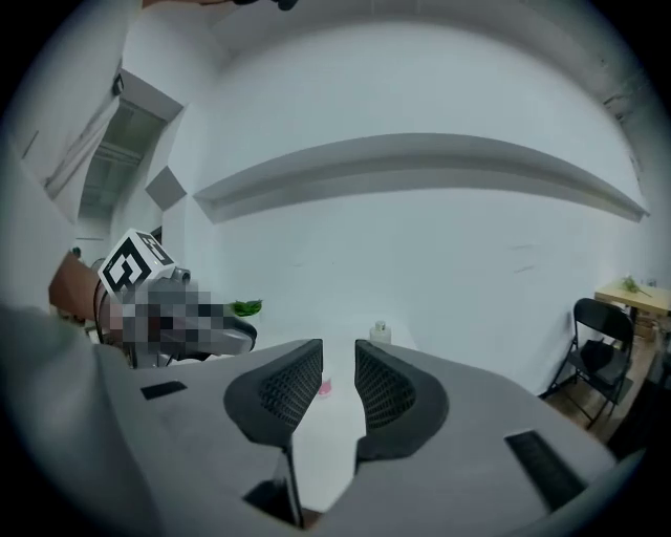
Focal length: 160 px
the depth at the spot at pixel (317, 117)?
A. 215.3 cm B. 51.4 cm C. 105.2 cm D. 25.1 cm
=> B.
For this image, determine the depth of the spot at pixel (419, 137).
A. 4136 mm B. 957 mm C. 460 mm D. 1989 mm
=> C.
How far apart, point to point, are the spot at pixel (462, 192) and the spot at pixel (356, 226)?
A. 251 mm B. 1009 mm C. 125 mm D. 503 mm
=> D.
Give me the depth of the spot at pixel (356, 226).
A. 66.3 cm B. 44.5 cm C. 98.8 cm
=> A.
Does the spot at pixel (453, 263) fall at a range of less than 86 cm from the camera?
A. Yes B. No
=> A.
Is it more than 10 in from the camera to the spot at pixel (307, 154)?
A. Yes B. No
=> A.
